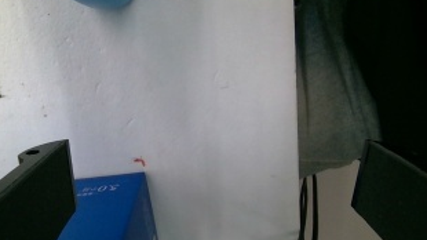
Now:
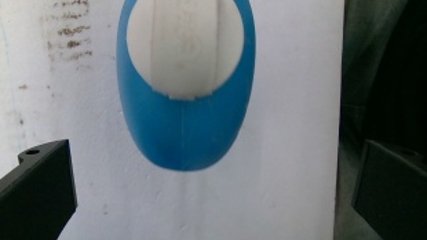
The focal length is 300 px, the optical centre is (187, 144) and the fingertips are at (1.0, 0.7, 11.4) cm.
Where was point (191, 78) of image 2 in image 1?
out of view
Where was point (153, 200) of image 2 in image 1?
[93, 95]
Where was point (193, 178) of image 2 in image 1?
[132, 64]
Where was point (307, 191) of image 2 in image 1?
[263, 63]
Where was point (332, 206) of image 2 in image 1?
[293, 78]
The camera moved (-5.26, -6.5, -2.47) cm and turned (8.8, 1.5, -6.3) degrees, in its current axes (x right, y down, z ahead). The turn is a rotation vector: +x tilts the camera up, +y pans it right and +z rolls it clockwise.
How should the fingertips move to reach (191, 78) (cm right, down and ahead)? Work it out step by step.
Match in image 1: out of view, so can't triangulate
Depth ≈ 12.3 cm
Right of the camera = (x − centre x) × depth ÷ focal length = (191 − 187) × 12.3 ÷ 300 = 0.2 cm
Down from the camera = (y − centre y) × depth ÷ focal length = (78 − 144) × 12.3 ÷ 300 = -2.7 cm
Offset = (right, down, depth) − fingertips = (0.2, -2.7, 12.3) − (1.0, 0.7, 11.4) = (-0.8, -3.4, 0.9) cm
Would closing now pinch that exact spot? no
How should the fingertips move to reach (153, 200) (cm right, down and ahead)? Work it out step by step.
Match in image 1: (93, 95)
Lens distortion: small
Without the rotation = (93, 95) rotated by (-8.8, -1.5, 6.3) degrees = (89, 131)
Shift in y = 131 − 200 = -69 px
Pixels from centre = 131 − 144 = -13 px
Depth = (focal length × move down − pixels from centre × move ahead) ÷ shift = (300 × (-6.5) − (-13) × (-2.47)) ÷ (-69) = (-1950 − 32.11) ÷ (-69) = -1982.11 ÷ (-69) = 28.7 cm
Right of the camera = (x − centre x) × depth ÷ focal length = (153 − 187) × 28.7 ÷ 300 = -3.3 cm
Down from the camera = (y − centre y) × depth ÷ focal length = (200 − 144) × 28.7 ÷ 300 = 5.4 cm
Offset = (right, down, depth) − fingertips = (-3.3, 5.4, 28.7) − (1.0, 0.7, 11.4) = (-4.3, 4.7, 17.3) cm
Would closing now pinch that exact spot? no
